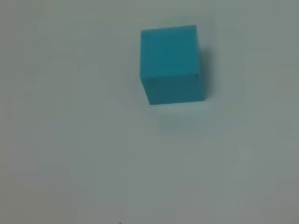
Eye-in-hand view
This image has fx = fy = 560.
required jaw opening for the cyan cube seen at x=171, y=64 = 4.1 cm
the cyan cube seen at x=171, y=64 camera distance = 38.6 cm
